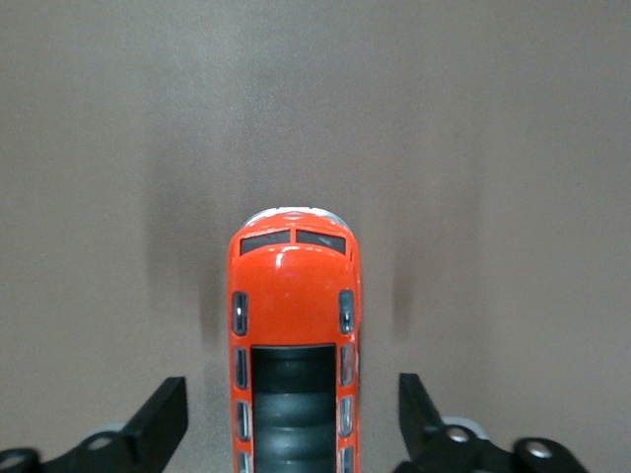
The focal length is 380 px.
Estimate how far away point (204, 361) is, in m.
0.173
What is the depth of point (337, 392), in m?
0.125
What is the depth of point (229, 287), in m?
0.128
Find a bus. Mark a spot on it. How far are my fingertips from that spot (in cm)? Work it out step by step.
Where the fingertips would meet: at (294, 385), depth ≈ 16.4 cm
Bus: at (294, 265), depth ≈ 12.2 cm
Forward = object depth − fingertip depth = 12.2 − 16.4 = -4.2 cm
Right of the fingertips ≈ 0.3 cm
Down from the fingertips ≈ -5.4 cm
Straight-line distance = √(forward² + right² + down²) = √((-4.2)² + 0.3² + (-5.4)²) = 6.8 cm
